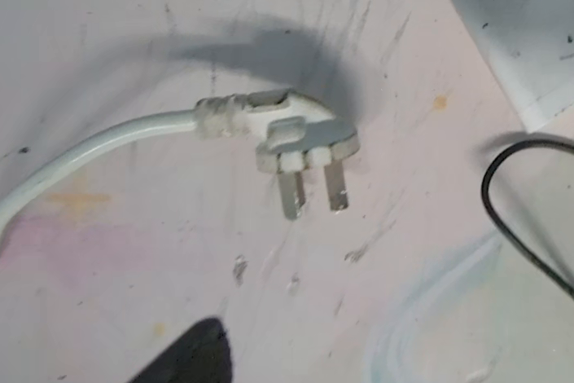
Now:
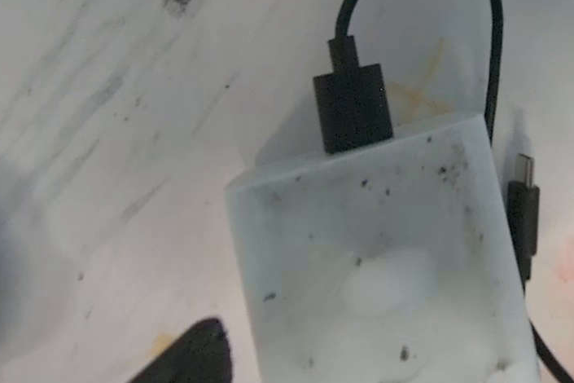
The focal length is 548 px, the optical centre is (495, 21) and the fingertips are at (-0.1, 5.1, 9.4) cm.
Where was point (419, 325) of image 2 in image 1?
[573, 21]
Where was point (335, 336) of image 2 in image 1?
[527, 37]
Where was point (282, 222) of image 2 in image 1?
out of view
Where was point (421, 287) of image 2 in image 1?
[567, 0]
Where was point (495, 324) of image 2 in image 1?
out of view
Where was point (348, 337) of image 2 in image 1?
[534, 36]
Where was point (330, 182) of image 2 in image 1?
out of view
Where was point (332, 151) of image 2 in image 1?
out of view
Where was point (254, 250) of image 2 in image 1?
[467, 4]
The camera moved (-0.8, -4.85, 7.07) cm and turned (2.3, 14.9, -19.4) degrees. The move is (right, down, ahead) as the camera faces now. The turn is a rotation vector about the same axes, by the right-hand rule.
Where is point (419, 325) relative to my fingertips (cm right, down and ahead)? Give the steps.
Same point in image 1: (573, 21)
Lens distortion: small, but non-square pixels can throw off triangulation
Depth by eye ≈ 11.4 cm
Right of the camera ≈ -1.6 cm
Down from the camera ≈ 5.9 cm
From the fingertips = (right, down, depth) − fingertips = (-1.6, 5.9, 11.4) − (-0.1, 5.1, 9.4) = (-1.5, 0.8, 2.0) cm
Would the fingertips close on that exact spot? maybe
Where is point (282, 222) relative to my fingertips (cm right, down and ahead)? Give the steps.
Same point in image 1: out of view, so can't triangulate
Depth by eye ≈ 10.7 cm
Right of the camera ≈ -4.2 cm
Down from the camera ≈ 3.6 cm
From the fingertips = (right, down, depth) − fingertips = (-4.2, 3.6, 10.7) − (-0.1, 5.1, 9.4) = (-4.1, -1.5, 1.3) cm
Would the fingertips close on that exact spot? no
